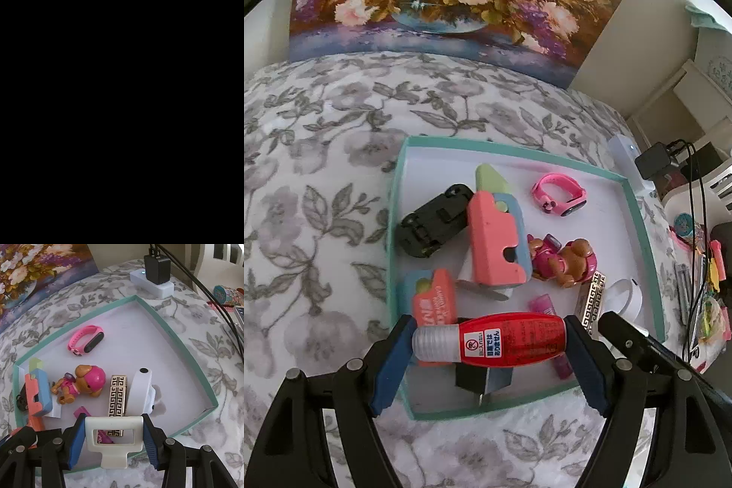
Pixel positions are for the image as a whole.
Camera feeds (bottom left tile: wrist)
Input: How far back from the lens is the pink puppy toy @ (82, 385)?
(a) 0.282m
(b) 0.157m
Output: (b) 0.157m
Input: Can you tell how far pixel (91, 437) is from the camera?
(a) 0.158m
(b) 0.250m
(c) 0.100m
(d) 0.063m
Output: (c) 0.100m
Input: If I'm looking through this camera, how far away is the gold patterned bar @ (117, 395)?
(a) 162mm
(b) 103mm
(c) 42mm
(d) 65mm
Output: (a) 162mm
